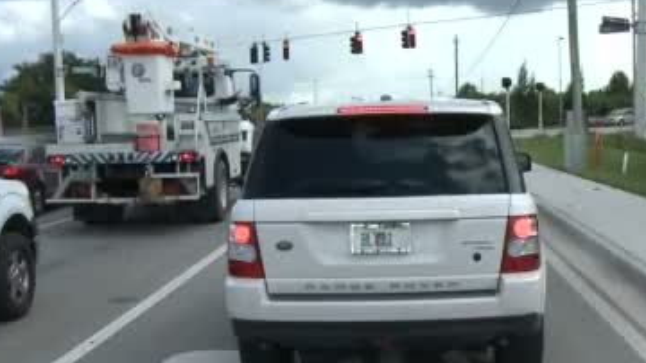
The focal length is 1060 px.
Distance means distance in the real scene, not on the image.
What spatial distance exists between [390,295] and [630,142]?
34.6 metres

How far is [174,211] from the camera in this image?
62.2 ft

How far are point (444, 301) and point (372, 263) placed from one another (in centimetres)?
47

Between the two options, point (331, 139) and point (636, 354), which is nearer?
point (331, 139)

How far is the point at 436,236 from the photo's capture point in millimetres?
6138

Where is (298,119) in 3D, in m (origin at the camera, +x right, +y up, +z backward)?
(-0.15, 0.38, -6.55)

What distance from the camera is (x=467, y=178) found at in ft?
20.6

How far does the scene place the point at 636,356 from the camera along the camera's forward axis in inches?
299

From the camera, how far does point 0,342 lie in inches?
350

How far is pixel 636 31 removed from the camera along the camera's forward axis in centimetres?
3729

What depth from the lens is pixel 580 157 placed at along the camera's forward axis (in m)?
29.1

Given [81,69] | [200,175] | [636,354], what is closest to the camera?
[636,354]

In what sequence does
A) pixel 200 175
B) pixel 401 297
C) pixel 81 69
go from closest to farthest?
pixel 401 297 < pixel 200 175 < pixel 81 69

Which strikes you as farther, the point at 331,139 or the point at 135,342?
the point at 135,342

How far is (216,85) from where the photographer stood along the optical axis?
21117 mm

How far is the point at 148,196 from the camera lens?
17335mm

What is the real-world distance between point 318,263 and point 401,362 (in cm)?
184

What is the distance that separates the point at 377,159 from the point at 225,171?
44.8ft

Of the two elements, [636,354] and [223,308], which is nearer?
[636,354]

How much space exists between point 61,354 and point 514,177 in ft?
13.0

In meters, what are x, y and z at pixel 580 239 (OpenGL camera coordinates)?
(3.57, -0.81, -14.50)

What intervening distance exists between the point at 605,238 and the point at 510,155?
25.8ft

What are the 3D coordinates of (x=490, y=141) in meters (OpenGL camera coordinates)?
(1.02, 0.25, -6.42)
